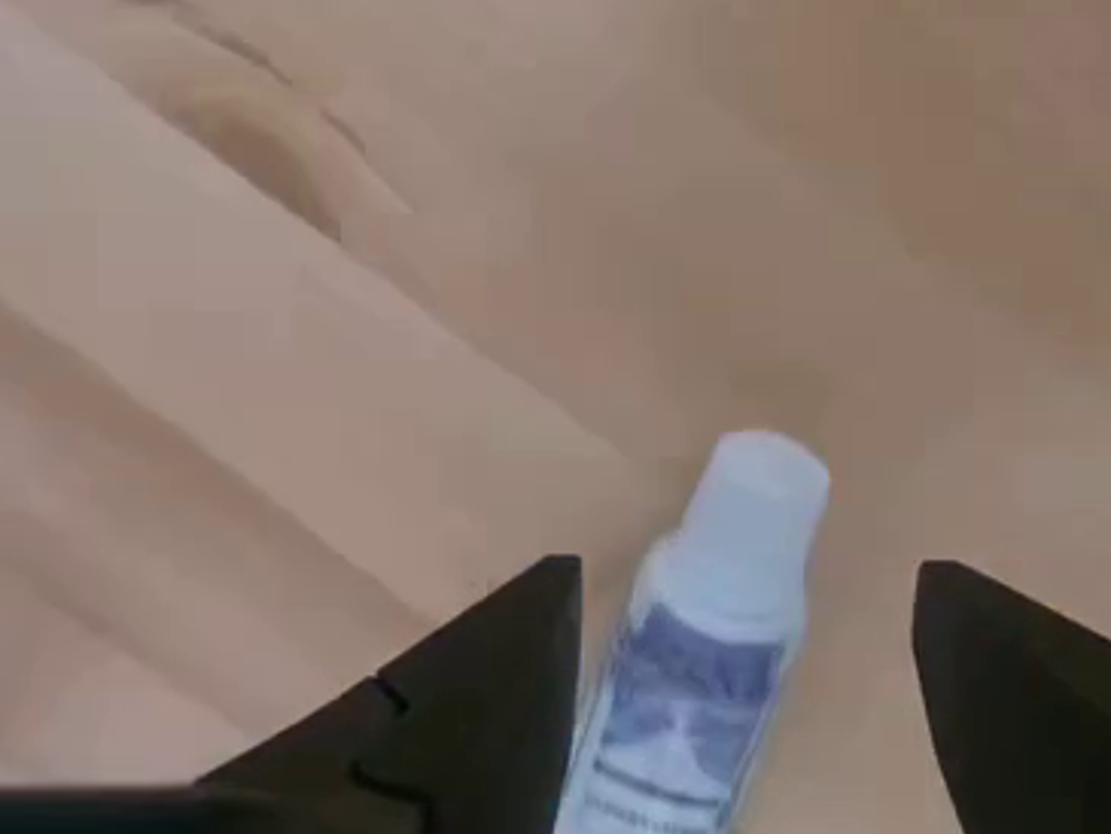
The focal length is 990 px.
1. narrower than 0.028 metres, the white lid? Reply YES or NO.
YES
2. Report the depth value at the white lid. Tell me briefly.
0.136 metres or so.
